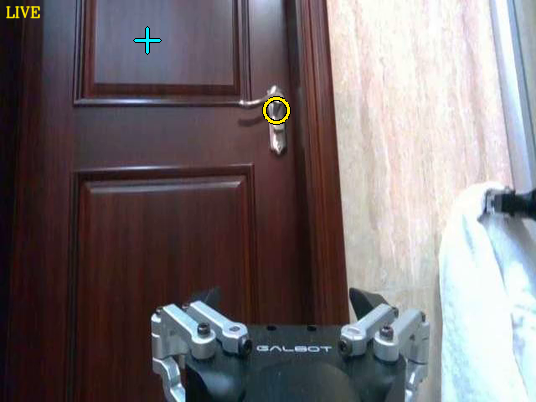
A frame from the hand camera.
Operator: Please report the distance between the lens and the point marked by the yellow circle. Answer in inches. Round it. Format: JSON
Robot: {"result_in": 29}
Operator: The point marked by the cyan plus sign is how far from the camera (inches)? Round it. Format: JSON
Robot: {"result_in": 29}
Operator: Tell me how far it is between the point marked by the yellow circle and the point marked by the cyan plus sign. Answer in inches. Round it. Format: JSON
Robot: {"result_in": 15}
